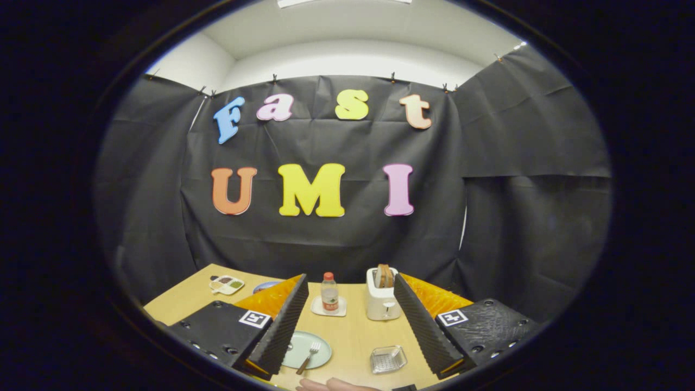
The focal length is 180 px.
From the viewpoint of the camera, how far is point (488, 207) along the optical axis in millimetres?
668

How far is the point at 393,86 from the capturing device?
955 millimetres

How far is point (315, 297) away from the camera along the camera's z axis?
625 mm

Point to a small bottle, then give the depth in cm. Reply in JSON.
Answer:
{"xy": [328, 293], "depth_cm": 49.6}

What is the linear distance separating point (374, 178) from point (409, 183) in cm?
19.1

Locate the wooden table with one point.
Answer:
[353, 334]

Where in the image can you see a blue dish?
(265, 285)

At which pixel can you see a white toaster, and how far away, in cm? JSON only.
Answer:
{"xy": [381, 296], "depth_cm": 45.3}

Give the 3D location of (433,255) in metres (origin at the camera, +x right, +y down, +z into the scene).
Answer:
(0.463, 0.367, 0.878)

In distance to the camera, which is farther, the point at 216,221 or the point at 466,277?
the point at 216,221

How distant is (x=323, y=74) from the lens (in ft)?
3.093

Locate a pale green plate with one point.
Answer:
[324, 349]

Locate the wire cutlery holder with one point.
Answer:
[388, 359]

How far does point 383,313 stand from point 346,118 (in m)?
1.090

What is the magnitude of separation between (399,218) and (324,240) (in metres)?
0.417

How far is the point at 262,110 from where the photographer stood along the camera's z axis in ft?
2.872

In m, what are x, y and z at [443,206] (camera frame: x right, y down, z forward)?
(0.501, 0.044, 0.875)

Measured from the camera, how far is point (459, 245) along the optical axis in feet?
2.788

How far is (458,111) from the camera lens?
83.3cm

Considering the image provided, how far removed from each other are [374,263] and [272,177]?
0.769m

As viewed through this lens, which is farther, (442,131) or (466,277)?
(442,131)

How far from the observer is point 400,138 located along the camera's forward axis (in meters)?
0.920
